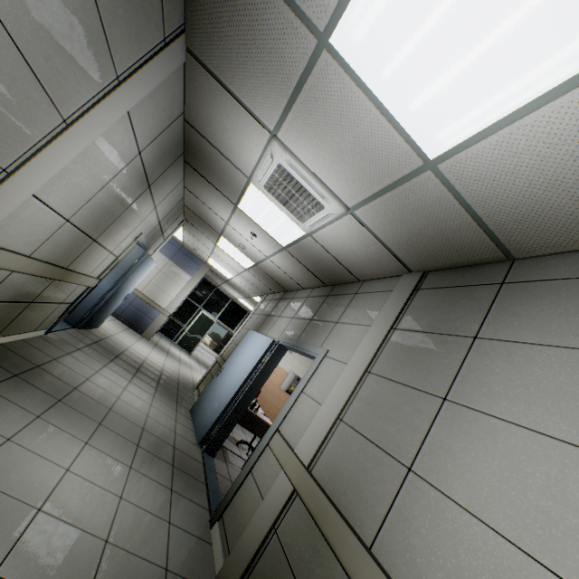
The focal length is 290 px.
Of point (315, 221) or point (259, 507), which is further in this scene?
point (315, 221)

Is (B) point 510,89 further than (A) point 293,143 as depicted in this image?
No

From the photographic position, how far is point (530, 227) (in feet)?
6.16

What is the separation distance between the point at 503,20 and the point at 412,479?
230 centimetres

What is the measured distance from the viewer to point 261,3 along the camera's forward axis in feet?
5.72

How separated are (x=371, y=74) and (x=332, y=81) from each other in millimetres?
286

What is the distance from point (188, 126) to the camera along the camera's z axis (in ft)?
11.2

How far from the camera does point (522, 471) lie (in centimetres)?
134

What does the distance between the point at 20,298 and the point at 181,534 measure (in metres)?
2.91

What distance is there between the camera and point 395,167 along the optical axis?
6.98ft

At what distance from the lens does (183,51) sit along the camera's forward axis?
7.94ft

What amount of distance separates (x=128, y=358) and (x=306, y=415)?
5088mm

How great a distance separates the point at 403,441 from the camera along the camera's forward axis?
192cm

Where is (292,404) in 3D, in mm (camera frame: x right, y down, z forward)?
(36, 1311, 3291)

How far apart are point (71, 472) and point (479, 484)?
2.95m

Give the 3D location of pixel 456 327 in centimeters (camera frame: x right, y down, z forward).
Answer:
(127, 29, 220)

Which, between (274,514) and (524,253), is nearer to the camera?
(524,253)

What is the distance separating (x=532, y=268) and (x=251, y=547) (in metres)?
2.98

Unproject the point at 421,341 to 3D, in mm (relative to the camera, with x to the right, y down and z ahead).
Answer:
(1087, 430, 2391)

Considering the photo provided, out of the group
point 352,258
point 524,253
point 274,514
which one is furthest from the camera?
point 352,258

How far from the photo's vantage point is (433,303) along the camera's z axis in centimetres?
258

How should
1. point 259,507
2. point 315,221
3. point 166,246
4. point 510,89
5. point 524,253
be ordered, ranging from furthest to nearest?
1. point 166,246
2. point 315,221
3. point 259,507
4. point 524,253
5. point 510,89

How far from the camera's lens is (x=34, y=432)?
2.52 m
